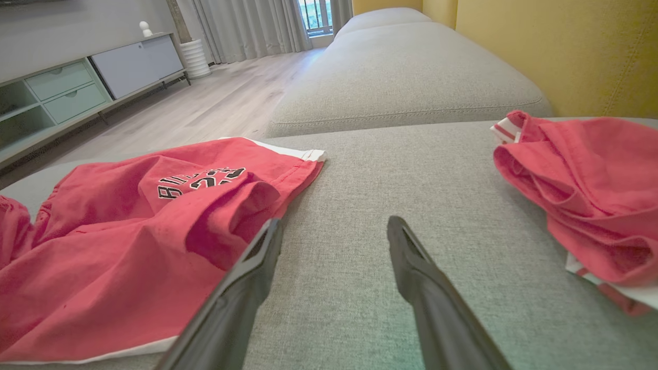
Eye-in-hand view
In this photo, of the surface at 187,165 and the surface at 607,105, the one closer to the camera is the surface at 187,165.
The camera is separated from the surface at 196,28 by 129.2 inches.
Of the two, the surface at 148,58 and the surface at 400,175, the one nearest the camera is the surface at 400,175.
Looking at the surface at 368,48 and the surface at 72,21, what sits nearer the lens is the surface at 368,48.
The surface at 148,58 and the surface at 187,165 are 106.5 inches apart.
Measured in 3D, the distance from the surface at 72,21 to the surface at 368,48 is 99.5 inches.
